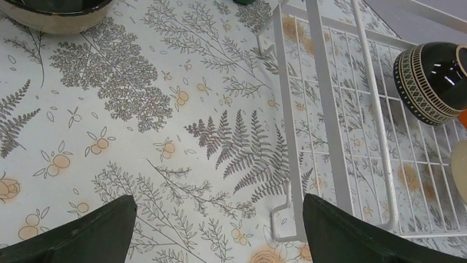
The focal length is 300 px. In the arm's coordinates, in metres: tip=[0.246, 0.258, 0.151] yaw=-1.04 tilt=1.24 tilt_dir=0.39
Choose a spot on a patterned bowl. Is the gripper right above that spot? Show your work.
Patterned bowl: at (430, 75)
Where the gripper would land: (163, 231)
Gap right in the image ≈ 0.292 m
Gap up in the image ≈ 0.187 m
Image right, in the arm's axes = (cos(yaw), sin(yaw)) = (cos(-1.04), sin(-1.04)) = (0.506, -0.862)
Image up, in the arm's axes = (-sin(yaw), cos(yaw)) = (0.862, 0.506)
Move = gap right · image right + gap up · image up = 0.292 · (0.506, -0.862) + 0.187 · (0.862, 0.506) = (0.309, -0.157) m
New position = tip + move = (0.246, 0.258) + (0.309, -0.157) = (0.555, 0.101) m
Distance to move = √(0.309² + (-0.157)²) = 0.347 m
Lined up (within 0.02 m)? 0.347 ≥ 0.02, so no
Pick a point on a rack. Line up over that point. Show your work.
Rack: at (385, 161)
Where the gripper would land: (163, 231)
Gap right in the image ≈ 0.115 m
Gap up in the image ≈ 0.034 m
Image right, in the arm's axes = (cos(yaw), sin(yaw)) = (cos(-1.04), sin(-1.04)) = (0.506, -0.862)
Image up, in the arm's axes = (-sin(yaw), cos(yaw)) = (0.862, 0.506)
Move = gap right · image right + gap up · image up = 0.115 · (0.506, -0.862) + 0.034 · (0.862, 0.506) = (0.087, -0.082) m
New position = tip + move = (0.246, 0.258) + (0.087, -0.082) = (0.333, 0.176) m
Distance to move = √(0.087² + (-0.082)²) = 0.120 m
Lined up before moving (within 0.02 m)? 0.120 ≥ 0.02, so no
